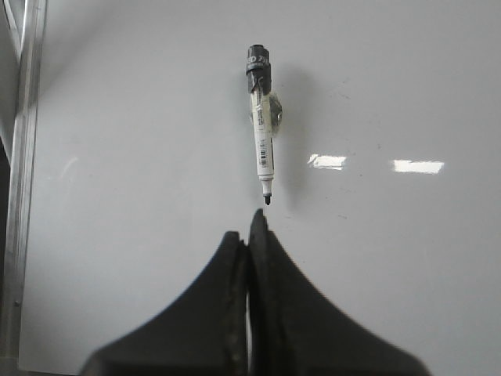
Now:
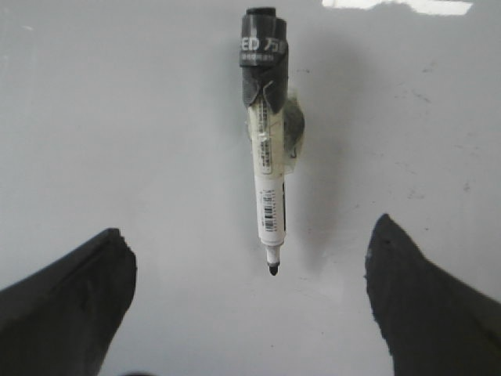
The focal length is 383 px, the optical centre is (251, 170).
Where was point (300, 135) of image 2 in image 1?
[280, 115]
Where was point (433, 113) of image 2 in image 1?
[353, 105]
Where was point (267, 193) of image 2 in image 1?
[262, 141]
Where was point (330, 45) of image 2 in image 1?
[293, 72]
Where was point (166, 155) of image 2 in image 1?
[200, 137]
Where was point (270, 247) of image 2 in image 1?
[265, 181]
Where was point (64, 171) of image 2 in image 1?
[135, 150]
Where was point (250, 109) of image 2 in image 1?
[251, 94]
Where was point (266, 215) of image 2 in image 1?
[262, 156]
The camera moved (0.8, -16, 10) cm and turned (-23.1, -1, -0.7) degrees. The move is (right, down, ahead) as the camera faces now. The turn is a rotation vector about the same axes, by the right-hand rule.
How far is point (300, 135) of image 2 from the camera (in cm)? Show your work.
In image 1: (280, 115)
Lens distortion: small
Corrected for the turn = (280, 115) rotated by (23.1, 1, 0.7) degrees = (294, -62)
Shift in y = -62 - 135 = -197 px
Pixels from centre = -62 - 170 = -232 px
Depth = (focal length * move down - pixels from centre * move ahead) / shift = (383 * (-16) - (-232) * 10) / (-197) = (-6128 - (-2320)) / (-197) = -3808 / (-197) = 19.3 cm
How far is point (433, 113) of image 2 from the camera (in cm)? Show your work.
In image 1: (353, 105)
Lens distortion: small
Corrected for the turn = (353, 105) rotated by (23.1, 1, 0.7) degrees = (380, -75)
Shift in y = -75 - 113 = -188 px
Pixels from centre = -75 - 170 = -245 px
Depth = (focal length * move down - pixels from centre * move ahead) / shift = (383 * (-16) - (-245) * 10) / (-188) = (-6128 - (-2450)) / (-188) = -3678 / (-188) = 19.6 cm
